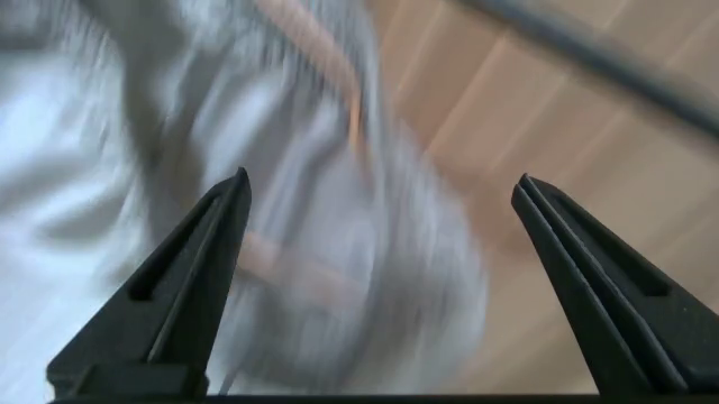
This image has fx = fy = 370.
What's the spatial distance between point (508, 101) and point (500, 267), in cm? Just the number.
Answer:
29.3
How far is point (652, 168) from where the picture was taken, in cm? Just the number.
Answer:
47.2
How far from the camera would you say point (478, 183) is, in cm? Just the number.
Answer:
57.6
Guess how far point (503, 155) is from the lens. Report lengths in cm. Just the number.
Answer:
54.0
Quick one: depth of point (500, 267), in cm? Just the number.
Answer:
63.9
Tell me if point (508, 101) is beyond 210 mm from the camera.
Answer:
yes
